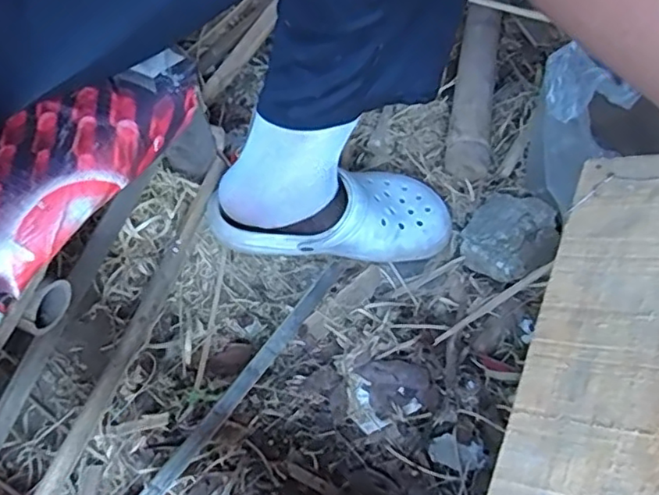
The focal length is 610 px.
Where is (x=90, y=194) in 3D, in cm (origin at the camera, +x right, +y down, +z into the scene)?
(-16.7, -3.7, 43.2)

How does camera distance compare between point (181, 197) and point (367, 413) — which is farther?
point (181, 197)

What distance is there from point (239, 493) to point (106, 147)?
33.1 cm

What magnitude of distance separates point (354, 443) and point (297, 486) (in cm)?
6.9

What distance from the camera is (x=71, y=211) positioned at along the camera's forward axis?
0.42 meters

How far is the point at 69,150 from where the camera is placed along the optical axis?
43.5cm

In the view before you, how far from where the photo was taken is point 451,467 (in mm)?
578

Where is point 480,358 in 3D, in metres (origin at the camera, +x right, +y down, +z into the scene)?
(0.161, 0.118, 0.638)

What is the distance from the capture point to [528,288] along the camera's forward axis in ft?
2.23

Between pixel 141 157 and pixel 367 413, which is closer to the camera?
pixel 141 157

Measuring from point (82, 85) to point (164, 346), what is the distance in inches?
11.26

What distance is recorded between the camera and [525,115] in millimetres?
802

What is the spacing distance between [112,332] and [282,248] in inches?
7.96

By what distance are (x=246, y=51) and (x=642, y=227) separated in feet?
2.10

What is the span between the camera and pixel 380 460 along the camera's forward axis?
1.926ft

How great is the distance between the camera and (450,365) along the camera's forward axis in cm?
62.0

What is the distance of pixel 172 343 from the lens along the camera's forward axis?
0.64 m

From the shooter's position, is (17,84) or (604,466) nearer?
(604,466)

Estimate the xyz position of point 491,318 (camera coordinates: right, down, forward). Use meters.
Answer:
(0.181, 0.080, 0.669)

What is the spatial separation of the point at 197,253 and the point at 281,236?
10.9cm

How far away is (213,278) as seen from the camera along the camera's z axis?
68.7 centimetres

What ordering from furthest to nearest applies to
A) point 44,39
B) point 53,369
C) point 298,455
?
point 53,369
point 298,455
point 44,39

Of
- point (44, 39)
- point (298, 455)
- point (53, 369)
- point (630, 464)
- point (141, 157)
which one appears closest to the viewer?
point (630, 464)
